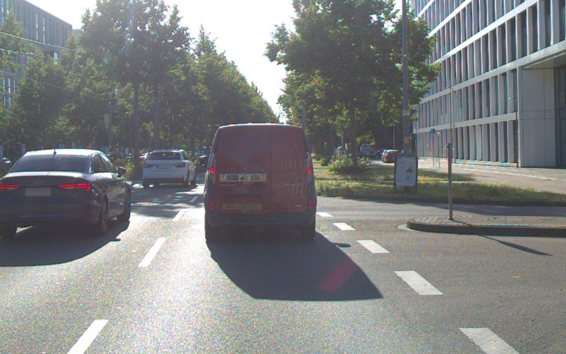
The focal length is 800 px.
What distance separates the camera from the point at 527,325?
22.3ft

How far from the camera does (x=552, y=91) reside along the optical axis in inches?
2119

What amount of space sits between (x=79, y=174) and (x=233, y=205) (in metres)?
2.63

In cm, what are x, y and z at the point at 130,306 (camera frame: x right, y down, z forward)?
(-145, 117, 762)

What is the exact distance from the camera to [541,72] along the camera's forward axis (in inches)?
2125

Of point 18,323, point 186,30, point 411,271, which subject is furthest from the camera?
point 186,30

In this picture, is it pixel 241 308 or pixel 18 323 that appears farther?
pixel 241 308

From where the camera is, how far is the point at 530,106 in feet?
178

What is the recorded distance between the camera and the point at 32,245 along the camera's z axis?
12304mm

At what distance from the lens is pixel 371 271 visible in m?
9.49

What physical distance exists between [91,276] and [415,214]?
943 cm

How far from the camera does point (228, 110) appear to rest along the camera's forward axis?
7213cm

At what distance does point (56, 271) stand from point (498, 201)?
14708 mm

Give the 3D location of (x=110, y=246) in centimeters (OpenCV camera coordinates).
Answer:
(-255, 98, 1188)

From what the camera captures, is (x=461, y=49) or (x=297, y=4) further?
(x=461, y=49)

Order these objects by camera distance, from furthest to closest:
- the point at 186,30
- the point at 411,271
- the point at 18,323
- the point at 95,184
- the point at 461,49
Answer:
the point at 461,49, the point at 186,30, the point at 95,184, the point at 411,271, the point at 18,323

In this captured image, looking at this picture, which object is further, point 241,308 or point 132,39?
point 132,39

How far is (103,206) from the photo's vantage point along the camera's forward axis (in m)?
13.3

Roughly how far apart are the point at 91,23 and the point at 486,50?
36.6 metres

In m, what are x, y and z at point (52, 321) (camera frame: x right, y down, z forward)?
(-2.00, 1.19, 6.97)

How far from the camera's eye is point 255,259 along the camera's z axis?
10.5m

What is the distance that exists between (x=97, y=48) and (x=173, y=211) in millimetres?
22667

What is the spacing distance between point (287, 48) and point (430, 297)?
111 ft
